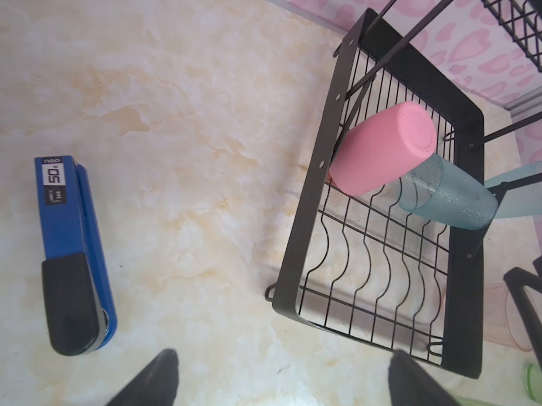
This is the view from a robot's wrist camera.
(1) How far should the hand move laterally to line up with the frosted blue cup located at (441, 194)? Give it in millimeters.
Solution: 207 to the right
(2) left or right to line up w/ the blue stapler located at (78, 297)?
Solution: left
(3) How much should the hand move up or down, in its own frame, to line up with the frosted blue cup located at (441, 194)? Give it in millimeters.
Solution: 31 down
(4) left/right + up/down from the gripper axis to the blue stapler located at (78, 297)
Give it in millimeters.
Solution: 138 to the left; 37 down
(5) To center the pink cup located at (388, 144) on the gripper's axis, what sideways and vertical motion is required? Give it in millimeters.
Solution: 110 to the right; 35 up
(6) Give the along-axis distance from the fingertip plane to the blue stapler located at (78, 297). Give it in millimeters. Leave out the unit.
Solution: 76
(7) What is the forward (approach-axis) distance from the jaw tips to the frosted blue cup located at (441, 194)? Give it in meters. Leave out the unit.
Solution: 0.237
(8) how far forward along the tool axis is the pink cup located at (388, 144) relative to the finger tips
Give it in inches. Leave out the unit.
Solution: 7.7
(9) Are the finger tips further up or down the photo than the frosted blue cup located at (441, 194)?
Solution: down
